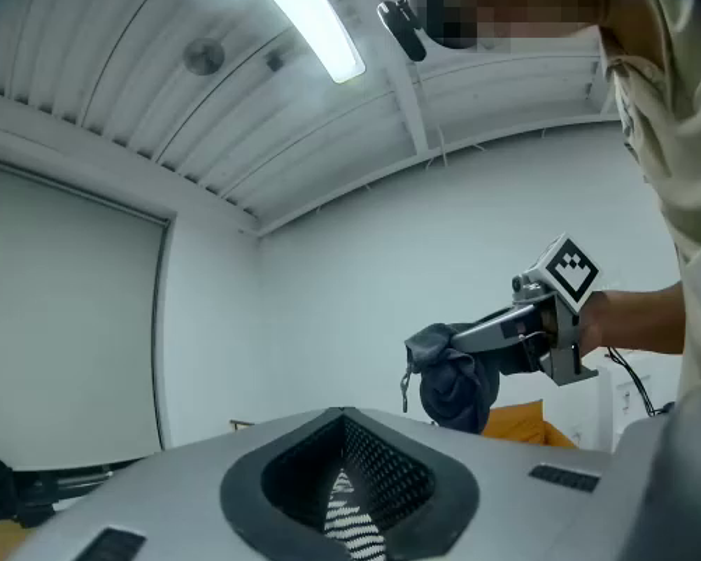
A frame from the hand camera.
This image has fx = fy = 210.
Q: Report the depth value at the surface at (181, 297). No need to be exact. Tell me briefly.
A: Around 1.4 metres.
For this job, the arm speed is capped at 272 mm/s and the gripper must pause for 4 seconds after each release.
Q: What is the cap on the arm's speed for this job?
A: The arm speed is capped at 272 mm/s.
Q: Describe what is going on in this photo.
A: A person on the right is using a hand-held gripper with a patterned marker cube on it to hold a piece of dark fabric. The room has pale walls, a ribbed curved ceiling with a bright light, and a large pale shutter or blind on the left. The grey body and dark, textured fingers of the camera's own gripper fill the bottom of the view.
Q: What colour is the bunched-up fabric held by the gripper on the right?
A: The fabric is a dark blue-grey.
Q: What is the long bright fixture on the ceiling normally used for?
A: It is normally used to light up the room.
